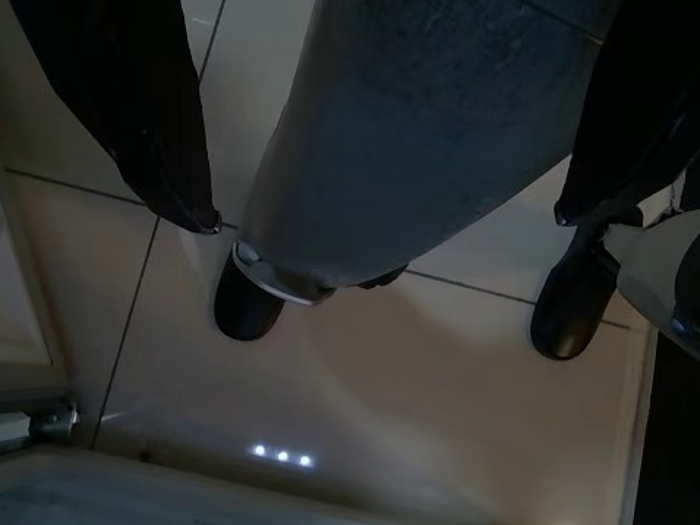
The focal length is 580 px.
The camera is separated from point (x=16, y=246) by 0.504 metres.
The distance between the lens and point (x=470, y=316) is 0.620 metres.
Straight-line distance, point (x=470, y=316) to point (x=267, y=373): 0.223 metres.
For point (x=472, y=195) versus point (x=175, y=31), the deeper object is point (x=472, y=195).
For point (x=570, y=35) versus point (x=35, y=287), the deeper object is point (x=35, y=287).
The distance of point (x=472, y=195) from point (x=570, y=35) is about 0.047 metres.
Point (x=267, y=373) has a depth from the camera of 0.585 metres.
